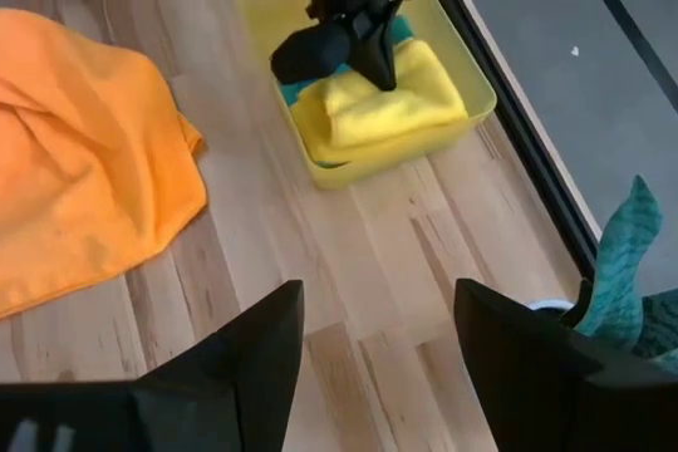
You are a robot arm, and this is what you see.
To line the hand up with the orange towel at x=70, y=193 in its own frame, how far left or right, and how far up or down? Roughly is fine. left: 25 cm, then down: 4 cm
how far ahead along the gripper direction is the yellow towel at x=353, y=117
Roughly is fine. 28 cm
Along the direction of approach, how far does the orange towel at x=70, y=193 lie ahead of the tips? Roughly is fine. 25 cm
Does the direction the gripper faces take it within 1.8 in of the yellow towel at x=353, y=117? yep
